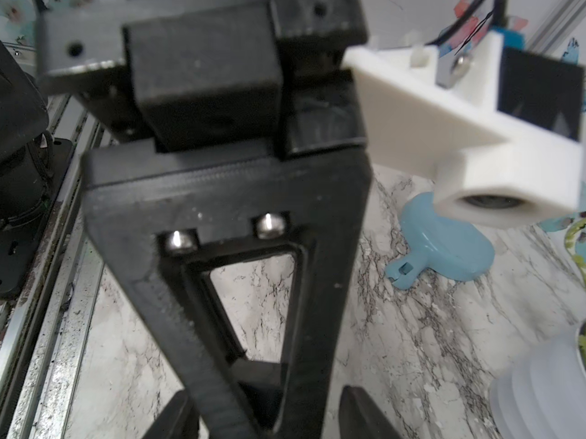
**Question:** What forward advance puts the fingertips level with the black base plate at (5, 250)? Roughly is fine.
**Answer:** 19 centimetres

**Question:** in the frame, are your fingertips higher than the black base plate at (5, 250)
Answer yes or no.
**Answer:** no

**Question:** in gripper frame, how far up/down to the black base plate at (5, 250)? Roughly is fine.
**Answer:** down: 6 centimetres

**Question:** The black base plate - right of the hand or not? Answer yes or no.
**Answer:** no

